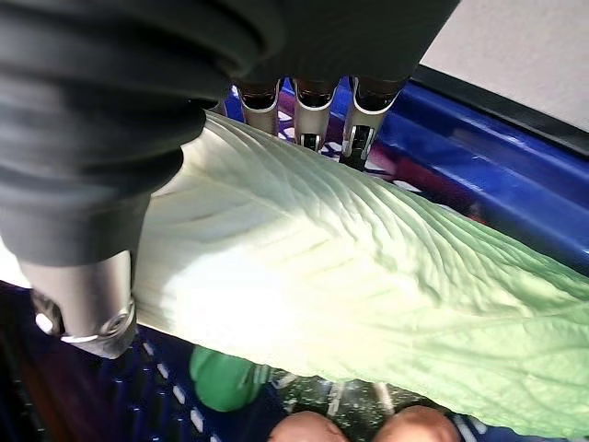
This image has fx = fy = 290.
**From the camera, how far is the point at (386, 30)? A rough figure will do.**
Its depth is about 6 cm.

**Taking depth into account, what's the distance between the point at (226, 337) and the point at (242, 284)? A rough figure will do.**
That's roughly 2 cm.

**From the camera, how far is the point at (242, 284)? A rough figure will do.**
9 cm from the camera.

